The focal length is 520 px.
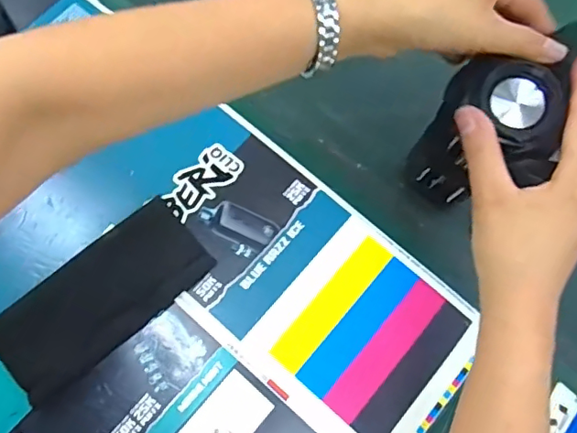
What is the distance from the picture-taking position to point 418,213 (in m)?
0.458

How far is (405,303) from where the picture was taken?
427mm

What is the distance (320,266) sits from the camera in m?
0.431

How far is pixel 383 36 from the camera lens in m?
0.321

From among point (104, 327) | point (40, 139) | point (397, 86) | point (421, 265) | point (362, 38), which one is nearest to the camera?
point (40, 139)

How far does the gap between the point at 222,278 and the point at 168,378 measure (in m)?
0.087

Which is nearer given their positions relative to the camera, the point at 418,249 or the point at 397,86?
the point at 418,249

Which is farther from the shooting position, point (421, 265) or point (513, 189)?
point (421, 265)

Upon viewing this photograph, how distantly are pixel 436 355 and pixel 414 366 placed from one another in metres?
0.020

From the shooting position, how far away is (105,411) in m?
0.378

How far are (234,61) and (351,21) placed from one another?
7.2cm

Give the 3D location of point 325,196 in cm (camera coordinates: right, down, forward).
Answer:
(3.1, -1.7, 44.9)

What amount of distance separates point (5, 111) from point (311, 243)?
0.865ft

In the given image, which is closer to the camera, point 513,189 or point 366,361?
point 513,189

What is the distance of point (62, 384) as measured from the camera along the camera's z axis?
0.382 meters

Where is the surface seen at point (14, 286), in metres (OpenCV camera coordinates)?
(-0.216, 0.056, 0.399)

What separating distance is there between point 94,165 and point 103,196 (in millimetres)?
29

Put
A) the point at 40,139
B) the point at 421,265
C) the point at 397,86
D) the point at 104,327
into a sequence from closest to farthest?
the point at 40,139 → the point at 104,327 → the point at 421,265 → the point at 397,86

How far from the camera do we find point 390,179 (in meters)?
0.469

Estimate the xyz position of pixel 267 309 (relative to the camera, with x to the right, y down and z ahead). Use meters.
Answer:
(-0.017, 0.074, 0.416)

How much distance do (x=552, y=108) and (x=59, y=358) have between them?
0.385m

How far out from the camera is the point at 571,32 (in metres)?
0.377

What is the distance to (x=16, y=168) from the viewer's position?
0.820ft
